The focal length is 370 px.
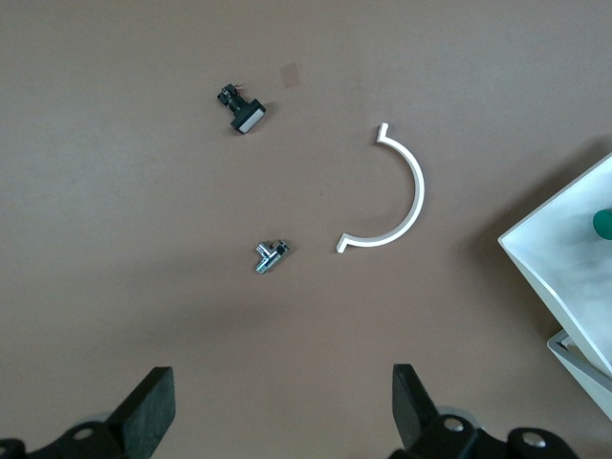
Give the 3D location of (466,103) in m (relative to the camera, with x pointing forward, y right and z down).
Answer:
(0.520, 0.222, -0.183)

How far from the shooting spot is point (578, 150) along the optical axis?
0.53 metres

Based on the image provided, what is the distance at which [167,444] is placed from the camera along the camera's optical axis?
0.63 m

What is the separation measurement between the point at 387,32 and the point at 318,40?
0.10 metres

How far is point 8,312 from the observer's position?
59.6cm

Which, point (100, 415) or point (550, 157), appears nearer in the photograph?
point (550, 157)

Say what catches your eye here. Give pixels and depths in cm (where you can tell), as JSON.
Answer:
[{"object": "green cap", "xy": [603, 223]}, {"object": "white curved strip", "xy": [420, 185], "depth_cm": 52.8}]

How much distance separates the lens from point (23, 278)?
0.58 m

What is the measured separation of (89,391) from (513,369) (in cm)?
69.9

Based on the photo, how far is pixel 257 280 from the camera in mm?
575

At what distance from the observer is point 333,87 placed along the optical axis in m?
0.52

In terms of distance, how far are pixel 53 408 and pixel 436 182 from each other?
73.0 centimetres

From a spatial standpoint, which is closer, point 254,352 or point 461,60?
point 461,60

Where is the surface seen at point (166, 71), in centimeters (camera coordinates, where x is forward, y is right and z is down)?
(52.3, -20.2, -23.1)

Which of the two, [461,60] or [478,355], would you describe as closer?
[461,60]

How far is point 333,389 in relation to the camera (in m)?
0.60

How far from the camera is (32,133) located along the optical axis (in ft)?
1.78

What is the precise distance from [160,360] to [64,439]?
21.77 inches
